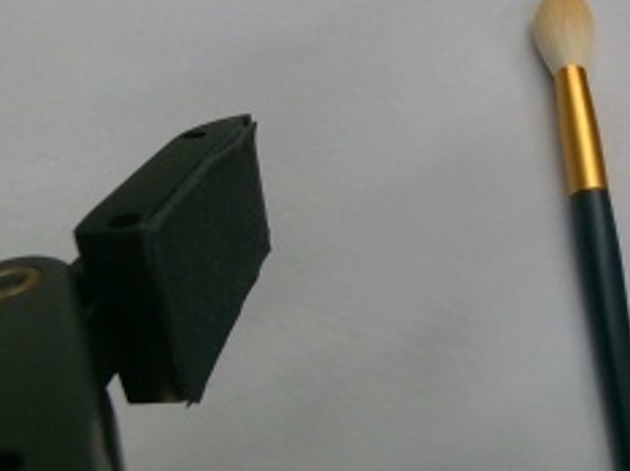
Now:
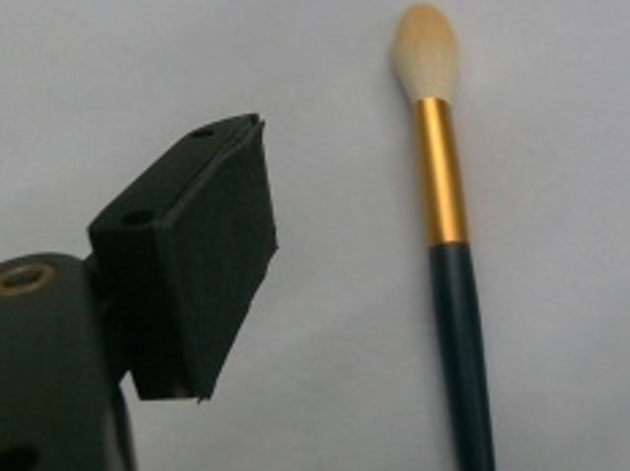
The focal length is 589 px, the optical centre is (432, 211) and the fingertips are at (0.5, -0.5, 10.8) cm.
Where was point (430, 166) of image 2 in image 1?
[572, 124]
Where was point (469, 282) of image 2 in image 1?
[610, 223]
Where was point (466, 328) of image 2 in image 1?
[610, 261]
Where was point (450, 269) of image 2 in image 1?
[593, 210]
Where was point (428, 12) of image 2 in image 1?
out of view
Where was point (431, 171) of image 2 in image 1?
[573, 128]
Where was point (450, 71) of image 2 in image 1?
[588, 44]
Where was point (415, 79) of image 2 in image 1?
[558, 49]
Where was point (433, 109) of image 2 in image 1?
[575, 75]
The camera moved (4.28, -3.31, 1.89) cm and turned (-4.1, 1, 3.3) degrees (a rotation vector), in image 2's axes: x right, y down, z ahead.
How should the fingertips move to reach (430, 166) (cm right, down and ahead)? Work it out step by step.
Match in image 1: (572, 124)
Lens distortion: small
Without the rotation = (572, 124) rotated by (4.1, -1, -3.3) degrees = (557, 73)
Disparity in x = 557 - 430 = 127 px
Pixels from centre = 557 - 432 = 125 px
Depth = (focal length * move right - pixels from centre * move ahead) / disparity = (589 * 4.28 - 125 * 1.89) / 127 = (2520.92 - 236.25) / 127 = 2284.67 / 127 = 18.0 cm
Right of the camera = (x - centre x) * depth / focal length = (430 - 432) * 18.0 / 589 = -0.1 cm
Down from the camera = (y - centre y) * depth / focal length = (166 - 211) * 18.0 / 589 = -1.4 cm
From the fingertips = (right, down, depth) - fingertips = (-0.1, -1.4, 18.0) - (0.5, -0.5, 10.8) = (-0.6, -0.9, 7.2) cm
Would the fingertips close on that exact spot? no
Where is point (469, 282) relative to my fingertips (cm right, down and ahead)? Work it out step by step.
Match in image 1: (610, 223)
Lens distortion: small
Without the rotation = (610, 223) rotated by (4.1, -1, -3.3) degrees = (598, 171)
Disparity in x = 598 - 469 = 129 px
Pixels from centre = 598 - 432 = 166 px
Depth = (focal length * move right - pixels from centre * move ahead) / disparity = (589 * 4.28 - 166 * 1.89) / 129 = (2520.92 - 313.74) / 129 = 2207.18 / 129 = 17.1 cm
Right of the camera = (x - centre x) * depth / focal length = (469 - 432) * 17.1 / 589 = 1.1 cm
Down from the camera = (y - centre y) * depth / focal length = (282 - 211) * 17.1 / 589 = 2.1 cm
From the fingertips = (right, down, depth) - fingertips = (1.1, 2.1, 17.1) - (0.5, -0.5, 10.8) = (0.6, 2.6, 6.3) cm
Would the fingertips close on that exact spot? no
